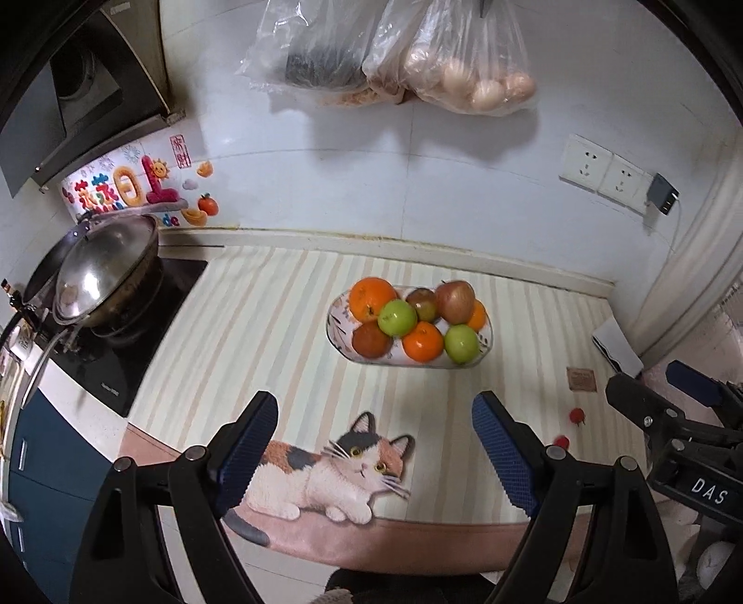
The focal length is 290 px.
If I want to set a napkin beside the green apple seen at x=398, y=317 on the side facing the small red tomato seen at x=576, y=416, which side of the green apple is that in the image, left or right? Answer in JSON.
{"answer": "right"}
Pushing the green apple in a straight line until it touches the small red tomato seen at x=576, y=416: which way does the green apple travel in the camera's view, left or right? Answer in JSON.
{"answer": "right"}
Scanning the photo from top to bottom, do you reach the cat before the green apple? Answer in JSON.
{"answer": "no"}
